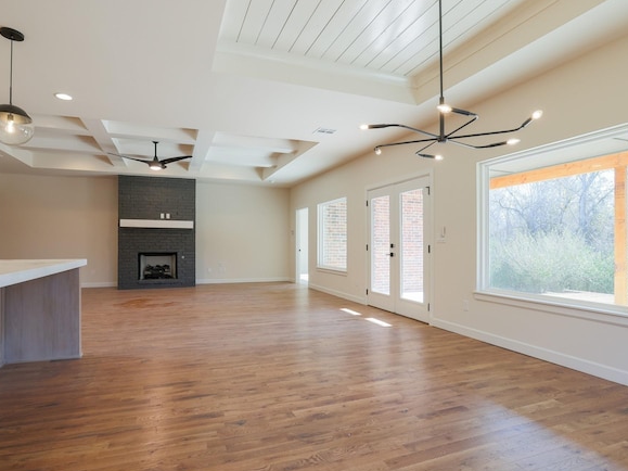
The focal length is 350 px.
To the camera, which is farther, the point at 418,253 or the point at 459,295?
the point at 418,253

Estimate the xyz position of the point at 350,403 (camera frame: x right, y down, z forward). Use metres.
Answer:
(0.25, 1.16, 2.39)

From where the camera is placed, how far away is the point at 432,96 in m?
3.85

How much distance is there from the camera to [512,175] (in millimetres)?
3883

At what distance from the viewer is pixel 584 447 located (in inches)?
75.1

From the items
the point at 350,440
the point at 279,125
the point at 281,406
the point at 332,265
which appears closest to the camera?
the point at 350,440

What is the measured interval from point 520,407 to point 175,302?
5.65 m

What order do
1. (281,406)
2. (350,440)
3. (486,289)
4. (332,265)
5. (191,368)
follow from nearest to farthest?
(350,440)
(281,406)
(191,368)
(486,289)
(332,265)

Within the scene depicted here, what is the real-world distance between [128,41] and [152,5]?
55 centimetres

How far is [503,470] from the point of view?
170 cm

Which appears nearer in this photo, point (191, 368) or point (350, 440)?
point (350, 440)

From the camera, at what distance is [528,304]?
11.5 feet

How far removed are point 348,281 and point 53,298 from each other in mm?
4895

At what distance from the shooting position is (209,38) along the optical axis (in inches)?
110

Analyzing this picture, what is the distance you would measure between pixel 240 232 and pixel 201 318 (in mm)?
4828

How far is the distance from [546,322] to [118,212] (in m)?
8.39

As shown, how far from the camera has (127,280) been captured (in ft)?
26.5

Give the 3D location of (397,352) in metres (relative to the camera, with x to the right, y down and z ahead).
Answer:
(0.84, 1.19, 3.54)

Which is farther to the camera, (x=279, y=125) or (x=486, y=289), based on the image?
(x=279, y=125)

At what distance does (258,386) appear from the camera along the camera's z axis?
2.64m

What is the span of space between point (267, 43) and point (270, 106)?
84 centimetres

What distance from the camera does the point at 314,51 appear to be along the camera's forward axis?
11.5 ft

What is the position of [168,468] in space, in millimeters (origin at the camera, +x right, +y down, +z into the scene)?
(-712, 1138, 1657)
